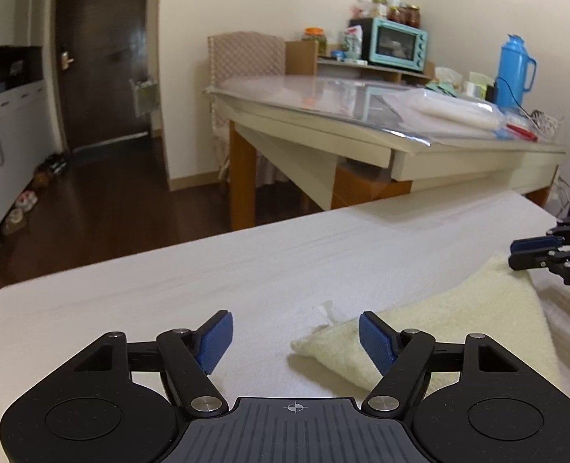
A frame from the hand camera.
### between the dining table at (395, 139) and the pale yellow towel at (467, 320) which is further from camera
My answer is the dining table.

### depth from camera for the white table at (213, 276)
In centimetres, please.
Looks like 25.3 centimetres.

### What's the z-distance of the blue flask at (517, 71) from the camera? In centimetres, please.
Roughly 75.8 centimetres from the viewpoint.

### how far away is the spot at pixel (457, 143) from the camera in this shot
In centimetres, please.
Somewhere near 36.5 centimetres.

